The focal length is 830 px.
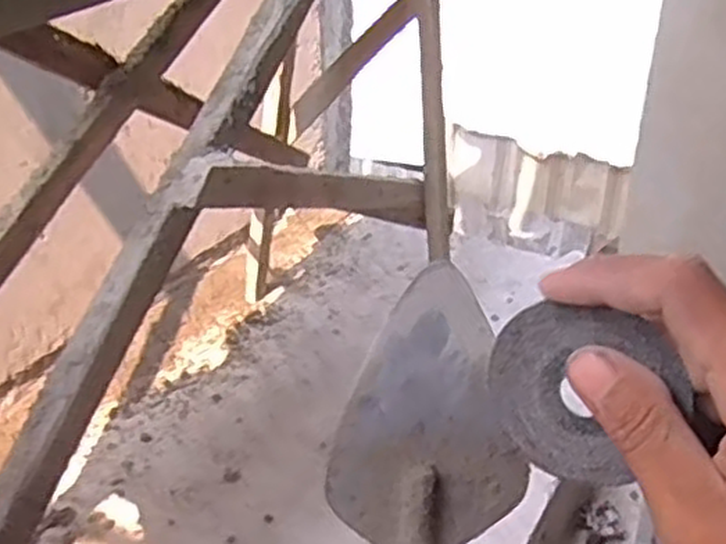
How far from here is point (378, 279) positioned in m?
2.146

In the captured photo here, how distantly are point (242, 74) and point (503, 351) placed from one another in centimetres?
85.6

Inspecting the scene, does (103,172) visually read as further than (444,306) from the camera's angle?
Yes

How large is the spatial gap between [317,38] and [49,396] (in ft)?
4.845

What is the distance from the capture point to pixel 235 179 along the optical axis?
1.023 metres

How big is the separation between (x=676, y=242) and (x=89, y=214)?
1.326 metres

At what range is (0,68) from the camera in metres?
1.469

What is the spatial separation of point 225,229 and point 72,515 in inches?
32.91

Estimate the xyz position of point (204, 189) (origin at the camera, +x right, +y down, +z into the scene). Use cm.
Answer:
(-18.3, -9.6, 97.6)

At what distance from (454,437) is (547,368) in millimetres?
46

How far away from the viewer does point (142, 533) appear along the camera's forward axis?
147.5cm

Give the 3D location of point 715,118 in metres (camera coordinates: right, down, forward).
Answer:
(0.752, -0.327, 1.742)

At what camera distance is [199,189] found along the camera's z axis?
97.3cm

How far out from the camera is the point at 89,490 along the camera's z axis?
1.559 metres

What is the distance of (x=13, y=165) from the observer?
1.537 m

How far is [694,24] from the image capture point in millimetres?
1663

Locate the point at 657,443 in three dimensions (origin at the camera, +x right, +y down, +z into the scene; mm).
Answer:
(89, 52, 247)

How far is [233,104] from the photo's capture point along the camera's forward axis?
3.496 ft

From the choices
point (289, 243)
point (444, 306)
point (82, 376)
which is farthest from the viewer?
point (289, 243)

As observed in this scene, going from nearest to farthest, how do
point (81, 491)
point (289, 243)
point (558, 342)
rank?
point (558, 342) → point (81, 491) → point (289, 243)

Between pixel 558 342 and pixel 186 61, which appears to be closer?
pixel 558 342

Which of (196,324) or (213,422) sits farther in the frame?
(196,324)
